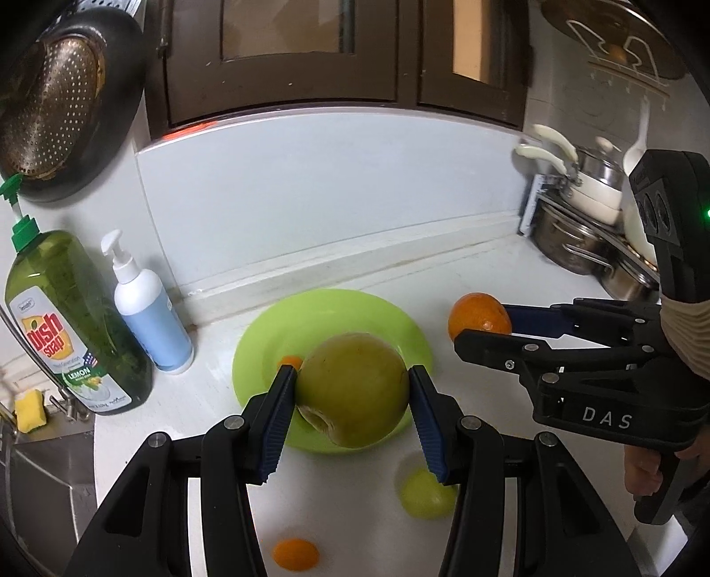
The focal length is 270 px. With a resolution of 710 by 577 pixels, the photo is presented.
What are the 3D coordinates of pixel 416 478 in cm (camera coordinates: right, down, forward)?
(5.0, 13.8, 17.7)

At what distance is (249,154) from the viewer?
0.858 feet

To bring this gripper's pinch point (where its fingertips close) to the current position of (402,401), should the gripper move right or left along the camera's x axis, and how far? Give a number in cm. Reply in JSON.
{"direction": "right", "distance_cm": 2.1}

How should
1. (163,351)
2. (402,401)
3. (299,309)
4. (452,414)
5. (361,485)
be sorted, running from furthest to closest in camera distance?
(299,309) → (163,351) → (361,485) → (402,401) → (452,414)

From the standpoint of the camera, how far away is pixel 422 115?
33.1 cm

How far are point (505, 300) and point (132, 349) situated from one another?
0.532 m

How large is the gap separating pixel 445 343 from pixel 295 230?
0.247 m

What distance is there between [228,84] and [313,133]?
14.2 cm

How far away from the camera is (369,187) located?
0.362 m

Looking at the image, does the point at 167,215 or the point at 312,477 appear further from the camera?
the point at 167,215

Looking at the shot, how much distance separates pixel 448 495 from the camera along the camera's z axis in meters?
0.160

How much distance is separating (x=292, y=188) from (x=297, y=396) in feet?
0.911

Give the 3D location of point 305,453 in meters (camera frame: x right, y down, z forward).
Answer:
(-0.044, 0.144, 0.227)

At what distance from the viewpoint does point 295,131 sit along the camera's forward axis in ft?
0.878

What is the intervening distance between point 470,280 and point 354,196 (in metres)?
0.239

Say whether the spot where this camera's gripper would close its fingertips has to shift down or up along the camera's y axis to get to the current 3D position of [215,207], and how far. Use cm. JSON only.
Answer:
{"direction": "up", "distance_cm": 14.7}

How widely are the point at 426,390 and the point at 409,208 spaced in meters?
0.375

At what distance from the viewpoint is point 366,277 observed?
1.419ft

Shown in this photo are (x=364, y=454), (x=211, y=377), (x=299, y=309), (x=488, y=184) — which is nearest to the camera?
(x=364, y=454)

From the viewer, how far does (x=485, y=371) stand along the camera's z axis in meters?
0.296

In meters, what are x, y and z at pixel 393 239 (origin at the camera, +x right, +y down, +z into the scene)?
(0.068, -0.101, 0.431)

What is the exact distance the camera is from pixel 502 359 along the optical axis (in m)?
0.115

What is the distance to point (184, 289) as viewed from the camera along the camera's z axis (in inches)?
12.64

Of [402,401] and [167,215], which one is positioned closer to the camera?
[402,401]

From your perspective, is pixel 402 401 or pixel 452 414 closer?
pixel 452 414

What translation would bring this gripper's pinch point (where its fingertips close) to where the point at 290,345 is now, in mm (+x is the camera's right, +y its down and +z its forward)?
(-74, 18, 190)

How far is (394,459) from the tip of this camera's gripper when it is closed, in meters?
0.152
